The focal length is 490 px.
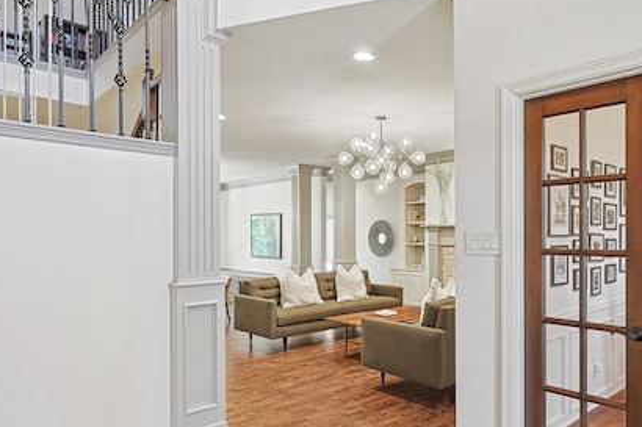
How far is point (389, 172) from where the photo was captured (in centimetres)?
554

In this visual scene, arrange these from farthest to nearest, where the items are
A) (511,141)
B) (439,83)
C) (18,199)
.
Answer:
(439,83) > (18,199) > (511,141)

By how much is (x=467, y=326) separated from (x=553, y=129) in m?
1.09

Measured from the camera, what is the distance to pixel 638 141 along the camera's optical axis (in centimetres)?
191

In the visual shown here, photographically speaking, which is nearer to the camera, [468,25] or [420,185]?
[468,25]

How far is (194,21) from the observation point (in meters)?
3.28

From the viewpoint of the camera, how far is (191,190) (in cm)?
323

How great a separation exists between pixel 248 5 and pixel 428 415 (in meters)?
3.05

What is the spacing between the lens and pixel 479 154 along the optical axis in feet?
8.02

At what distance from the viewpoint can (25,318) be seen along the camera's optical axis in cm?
273

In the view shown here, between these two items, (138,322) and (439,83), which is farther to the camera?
(439,83)

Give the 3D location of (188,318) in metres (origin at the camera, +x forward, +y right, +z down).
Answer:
(3.16, -0.80, 0.66)

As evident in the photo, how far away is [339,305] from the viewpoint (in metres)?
6.54

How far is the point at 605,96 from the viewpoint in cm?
203

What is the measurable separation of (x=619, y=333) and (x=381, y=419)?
1.95 meters

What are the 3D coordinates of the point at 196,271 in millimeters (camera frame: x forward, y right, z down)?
(3211, -763, 371)

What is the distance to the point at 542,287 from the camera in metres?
2.24

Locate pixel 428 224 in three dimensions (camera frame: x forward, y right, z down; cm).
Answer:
(772, 175, 18)

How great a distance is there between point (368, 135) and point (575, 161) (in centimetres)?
432

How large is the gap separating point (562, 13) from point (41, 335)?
3.04m

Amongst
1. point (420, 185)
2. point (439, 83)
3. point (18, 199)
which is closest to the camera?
point (18, 199)

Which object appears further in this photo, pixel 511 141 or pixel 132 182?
pixel 132 182

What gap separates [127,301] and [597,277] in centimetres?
256
